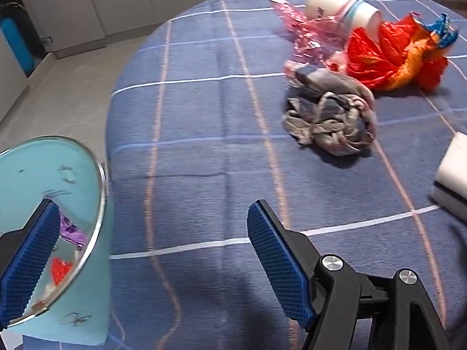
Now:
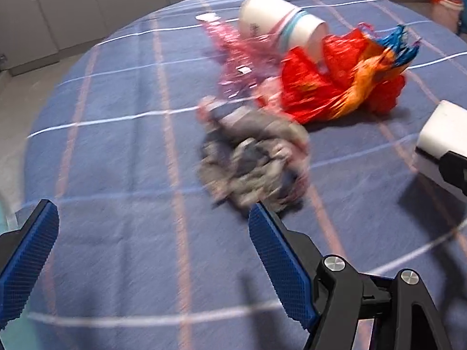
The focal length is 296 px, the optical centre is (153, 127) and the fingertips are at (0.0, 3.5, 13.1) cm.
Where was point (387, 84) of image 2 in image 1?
[433, 64]
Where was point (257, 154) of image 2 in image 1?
[338, 103]
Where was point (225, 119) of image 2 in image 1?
[310, 75]
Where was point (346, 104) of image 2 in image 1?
[400, 78]
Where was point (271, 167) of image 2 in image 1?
[350, 113]
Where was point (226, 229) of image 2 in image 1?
[313, 166]
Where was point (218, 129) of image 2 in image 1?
[304, 84]
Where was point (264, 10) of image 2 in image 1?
out of view
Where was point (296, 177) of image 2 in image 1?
[368, 124]
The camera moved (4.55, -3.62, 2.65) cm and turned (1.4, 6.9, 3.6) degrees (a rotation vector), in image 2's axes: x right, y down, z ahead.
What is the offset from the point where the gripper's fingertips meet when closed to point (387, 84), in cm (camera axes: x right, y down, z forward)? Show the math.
Same point in image 1: (433, 64)
Lens distortion: too large to triangulate
Depth ~ 18.4 cm
Right of the camera ~ 19.3 cm
Down from the camera ~ -3.6 cm
From the fingertips = (right, down, depth) - fingertips = (19.3, -3.6, 18.4) - (0.0, 3.5, 13.1) = (19.3, -7.1, 5.3) cm
Would closing now pinch that exact spot? no
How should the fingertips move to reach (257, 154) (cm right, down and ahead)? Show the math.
Same point in image 1: (338, 103)
Lens distortion: too large to triangulate
Depth ~ 17.0 cm
Right of the camera ~ 6.3 cm
Down from the camera ~ 1.6 cm
From the fingertips = (right, down, depth) - fingertips = (6.3, 1.6, 17.0) - (0.0, 3.5, 13.1) = (6.3, -1.9, 3.9) cm
Would closing now pinch that exact spot? no
